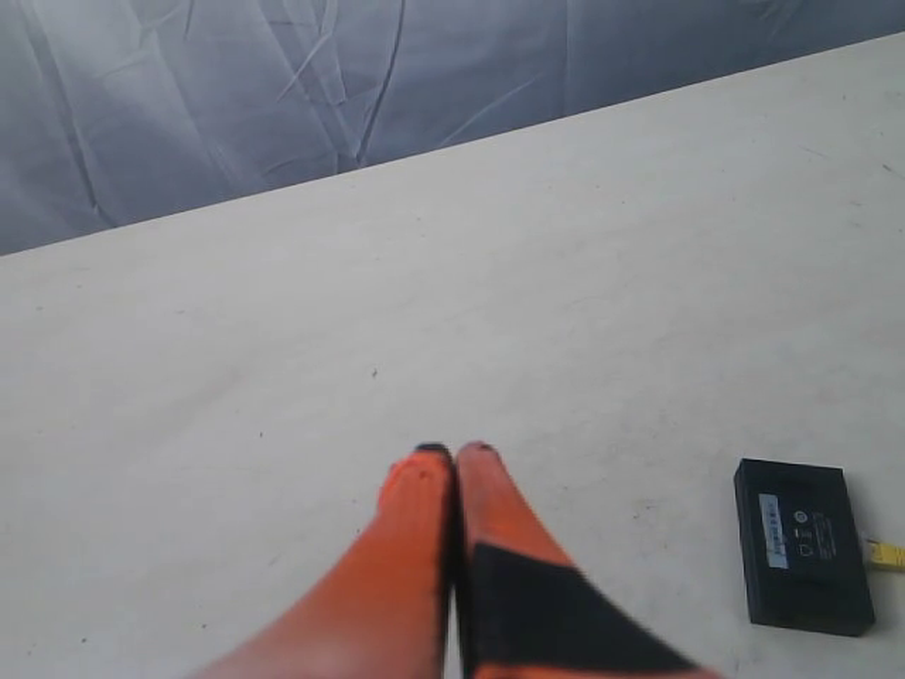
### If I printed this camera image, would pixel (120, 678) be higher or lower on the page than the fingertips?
lower

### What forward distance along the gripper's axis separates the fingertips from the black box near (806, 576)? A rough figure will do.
18cm

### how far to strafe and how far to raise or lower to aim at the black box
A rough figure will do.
18cm to the right, 18cm down

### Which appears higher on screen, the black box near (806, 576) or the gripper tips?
the gripper tips

